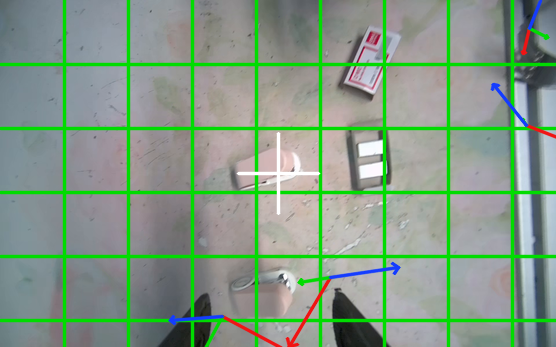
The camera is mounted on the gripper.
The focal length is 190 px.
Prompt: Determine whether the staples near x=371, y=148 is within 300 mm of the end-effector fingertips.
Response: Yes.

